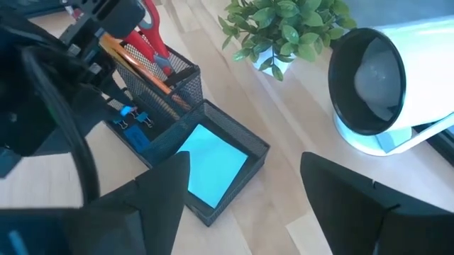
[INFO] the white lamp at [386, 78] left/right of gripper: Right.
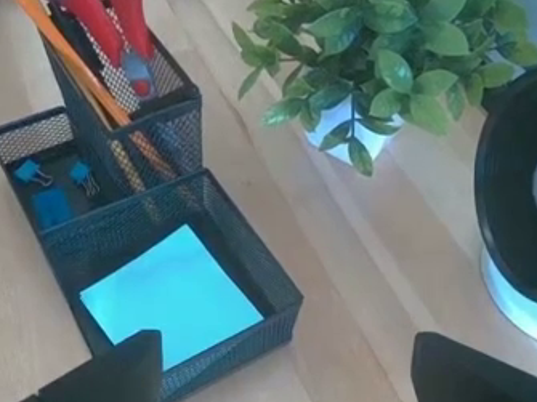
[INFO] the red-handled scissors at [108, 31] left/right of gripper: Left.
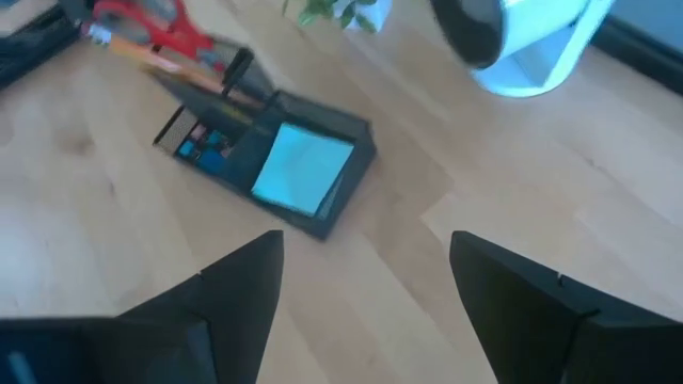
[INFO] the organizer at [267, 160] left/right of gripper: Left.
